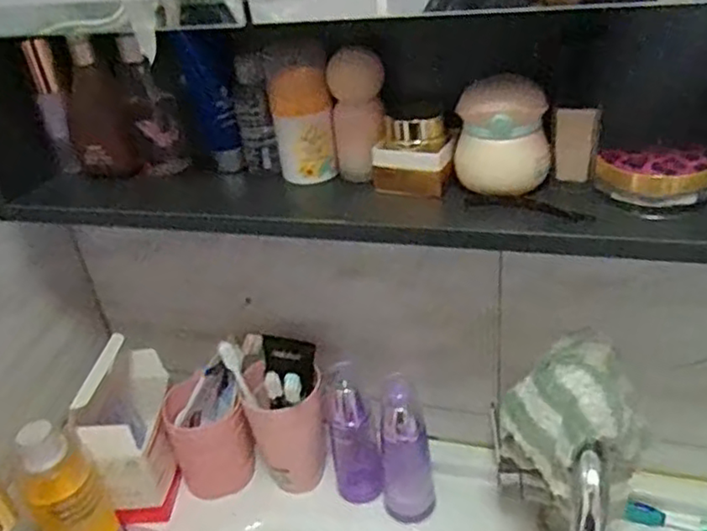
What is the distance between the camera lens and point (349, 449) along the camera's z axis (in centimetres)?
66.2

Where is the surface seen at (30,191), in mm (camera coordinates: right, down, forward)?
(-278, -63, 567)

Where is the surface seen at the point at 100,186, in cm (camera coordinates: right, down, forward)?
(-22.2, -6.9, 57.8)

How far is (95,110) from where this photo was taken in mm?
552

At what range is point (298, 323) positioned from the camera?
695 millimetres

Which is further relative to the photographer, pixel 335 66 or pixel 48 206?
pixel 48 206

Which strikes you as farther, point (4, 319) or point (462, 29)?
point (4, 319)

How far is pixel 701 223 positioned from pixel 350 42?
0.862 feet

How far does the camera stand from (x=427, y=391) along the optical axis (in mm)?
657

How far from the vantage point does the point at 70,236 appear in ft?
2.293

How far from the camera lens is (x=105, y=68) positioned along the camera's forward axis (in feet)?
1.760

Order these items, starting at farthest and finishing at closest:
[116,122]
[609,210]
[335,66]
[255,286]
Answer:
[255,286] → [116,122] → [335,66] → [609,210]

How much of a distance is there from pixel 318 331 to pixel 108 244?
251 millimetres

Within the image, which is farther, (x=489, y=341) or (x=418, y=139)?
(x=489, y=341)

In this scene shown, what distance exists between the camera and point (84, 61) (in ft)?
1.742

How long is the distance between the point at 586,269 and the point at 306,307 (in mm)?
284

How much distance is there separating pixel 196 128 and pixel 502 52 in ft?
0.834

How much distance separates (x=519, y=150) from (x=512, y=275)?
0.558 ft

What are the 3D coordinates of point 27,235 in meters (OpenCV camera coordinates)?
(-0.323, -0.030, 0.651)

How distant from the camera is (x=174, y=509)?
0.690 metres

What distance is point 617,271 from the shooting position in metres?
0.537

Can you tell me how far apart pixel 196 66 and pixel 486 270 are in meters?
0.302

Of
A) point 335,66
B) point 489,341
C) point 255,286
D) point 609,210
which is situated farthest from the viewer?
point 255,286
